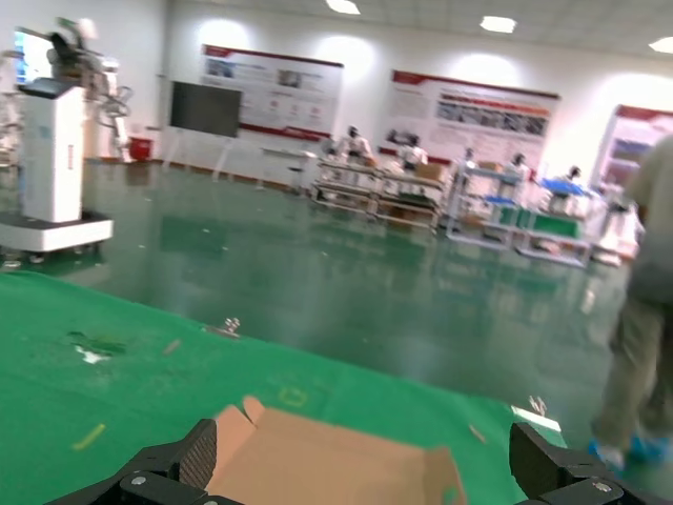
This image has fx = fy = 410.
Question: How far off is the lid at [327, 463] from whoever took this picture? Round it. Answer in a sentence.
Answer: Along the camera's viewing axis, the lid at [327, 463] is 0.5 meters out.

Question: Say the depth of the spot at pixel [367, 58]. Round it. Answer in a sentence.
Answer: Relative to the camera, the spot at pixel [367, 58] sits at a depth of 6.1 meters.

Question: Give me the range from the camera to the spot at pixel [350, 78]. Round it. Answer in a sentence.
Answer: The depth of the spot at pixel [350, 78] is 6.1 meters.

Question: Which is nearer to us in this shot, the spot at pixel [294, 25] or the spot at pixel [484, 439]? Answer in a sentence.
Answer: For the spot at pixel [294, 25] versus the spot at pixel [484, 439], closer to the camera is the spot at pixel [484, 439].

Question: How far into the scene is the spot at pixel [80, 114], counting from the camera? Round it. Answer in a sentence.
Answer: The z-distance from the camera to the spot at pixel [80, 114] is 2.6 meters.

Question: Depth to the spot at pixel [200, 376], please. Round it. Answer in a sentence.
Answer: Seen from the camera, the spot at pixel [200, 376] lies at a depth of 0.6 meters.

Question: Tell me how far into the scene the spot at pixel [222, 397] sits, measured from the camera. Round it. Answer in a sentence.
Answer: From the viewpoint of this photo, the spot at pixel [222, 397] is 0.6 meters away.

